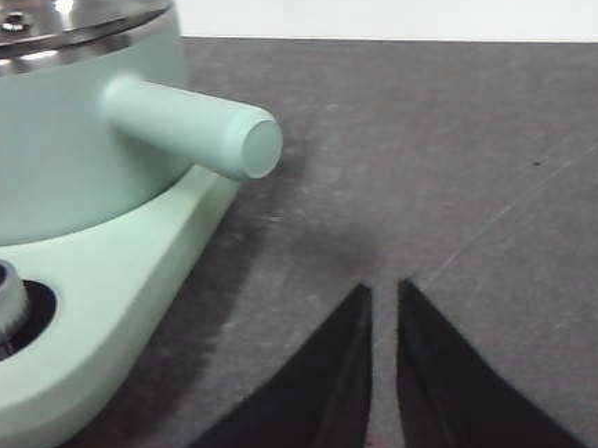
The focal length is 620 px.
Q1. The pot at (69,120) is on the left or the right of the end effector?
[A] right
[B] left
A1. B

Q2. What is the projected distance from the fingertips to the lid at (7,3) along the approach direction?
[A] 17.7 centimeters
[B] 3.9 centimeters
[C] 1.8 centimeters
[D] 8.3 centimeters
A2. A

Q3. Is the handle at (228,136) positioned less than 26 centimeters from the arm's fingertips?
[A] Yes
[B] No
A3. A

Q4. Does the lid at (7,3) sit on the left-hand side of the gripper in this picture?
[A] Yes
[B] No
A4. A

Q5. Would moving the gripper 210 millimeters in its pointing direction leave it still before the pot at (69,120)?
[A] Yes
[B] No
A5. B

